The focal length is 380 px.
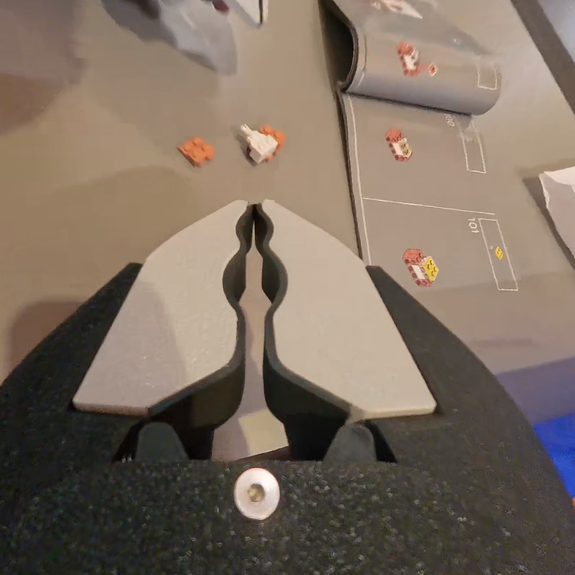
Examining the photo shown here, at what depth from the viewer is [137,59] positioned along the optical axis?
231 millimetres

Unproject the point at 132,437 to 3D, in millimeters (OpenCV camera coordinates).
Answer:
(-25, 23, 62)

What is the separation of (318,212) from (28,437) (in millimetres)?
212

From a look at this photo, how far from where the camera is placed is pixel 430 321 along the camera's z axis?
0.281 feet

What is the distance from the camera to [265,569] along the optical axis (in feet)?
0.160

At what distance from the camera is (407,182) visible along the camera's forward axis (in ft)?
0.909

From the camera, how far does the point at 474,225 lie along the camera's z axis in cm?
29.0

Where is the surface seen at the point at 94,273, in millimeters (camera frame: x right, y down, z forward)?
(-101, -9, 192)

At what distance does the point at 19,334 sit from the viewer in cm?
17.4

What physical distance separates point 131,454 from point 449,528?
1.77 inches

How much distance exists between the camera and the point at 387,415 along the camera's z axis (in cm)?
6.9

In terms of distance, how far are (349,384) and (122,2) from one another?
307 mm

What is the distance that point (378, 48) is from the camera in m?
0.255

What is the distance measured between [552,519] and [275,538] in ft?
0.125

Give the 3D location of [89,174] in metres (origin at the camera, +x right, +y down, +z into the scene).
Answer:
(-0.114, -0.066, 0.203)

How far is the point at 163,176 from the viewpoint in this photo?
0.217m
